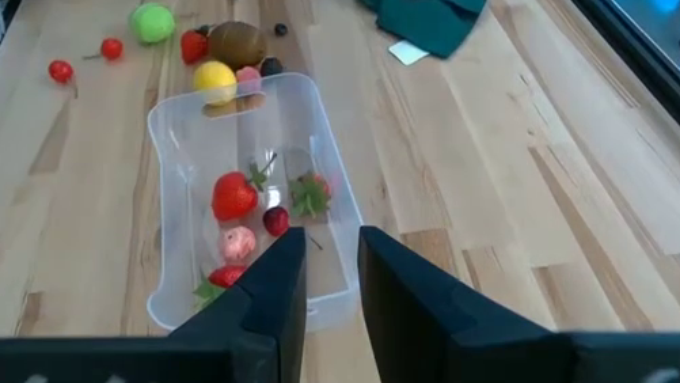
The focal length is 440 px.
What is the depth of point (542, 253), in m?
0.346
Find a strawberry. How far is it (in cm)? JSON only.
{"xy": [193, 41], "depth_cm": 51.0}
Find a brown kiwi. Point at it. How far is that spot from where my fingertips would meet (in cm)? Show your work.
Where the fingertips would meet: at (337, 245), depth ≈ 10.9 cm
Brown kiwi: at (238, 41), depth ≈ 47.8 cm
Ahead = object depth − fingertip depth = 47.8 − 10.9 = 36.9 cm
Right of the fingertips ≈ -7.2 cm
Down from the fingertips ≈ -15.9 cm
Total distance = √(ahead² + right² + down²) = √(36.9² + (-7.2)² + (-15.9)²) = 40.8 cm
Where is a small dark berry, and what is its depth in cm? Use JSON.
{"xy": [274, 61], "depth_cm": 49.0}
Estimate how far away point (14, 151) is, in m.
0.462
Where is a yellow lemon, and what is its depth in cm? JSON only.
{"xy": [213, 74], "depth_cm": 45.2}
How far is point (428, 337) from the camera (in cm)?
6.5
